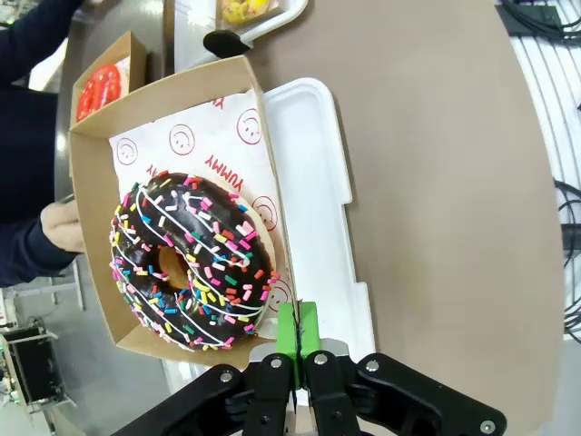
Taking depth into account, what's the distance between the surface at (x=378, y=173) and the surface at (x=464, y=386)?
12.1 inches.

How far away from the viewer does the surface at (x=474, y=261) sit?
13.7 inches.

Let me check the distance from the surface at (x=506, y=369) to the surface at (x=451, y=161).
10.9 inches.

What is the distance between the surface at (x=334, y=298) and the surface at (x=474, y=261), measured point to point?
7.4 inches.

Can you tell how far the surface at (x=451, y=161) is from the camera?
14.0 inches.

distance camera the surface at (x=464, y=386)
13.9 inches.

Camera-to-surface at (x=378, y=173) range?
15.8 inches.

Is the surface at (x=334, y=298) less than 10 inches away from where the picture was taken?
No.

